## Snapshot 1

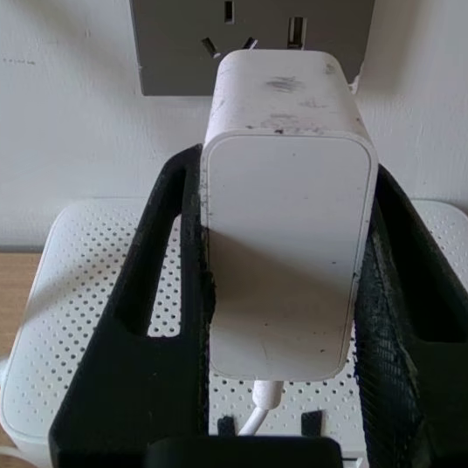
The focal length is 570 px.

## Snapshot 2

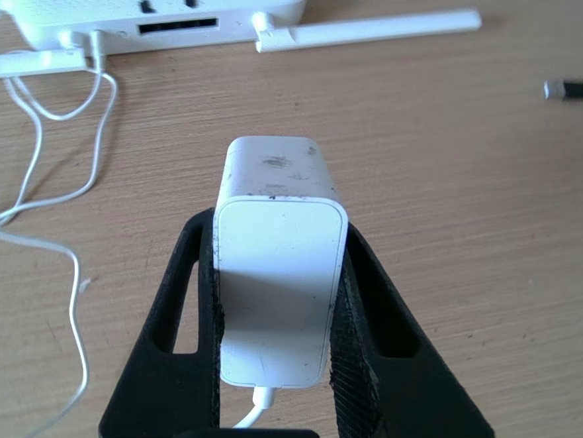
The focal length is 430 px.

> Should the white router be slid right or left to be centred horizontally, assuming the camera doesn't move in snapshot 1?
Right.
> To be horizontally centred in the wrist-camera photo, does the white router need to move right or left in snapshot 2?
Right.
